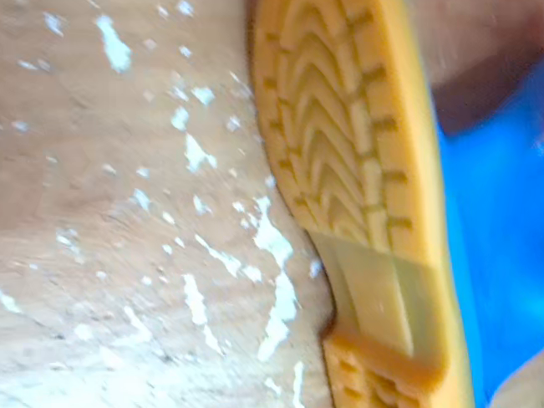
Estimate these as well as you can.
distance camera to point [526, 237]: 37.5 cm.
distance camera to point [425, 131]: 20.2 cm.
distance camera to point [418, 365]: 24.6 cm.
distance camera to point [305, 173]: 24.3 cm.
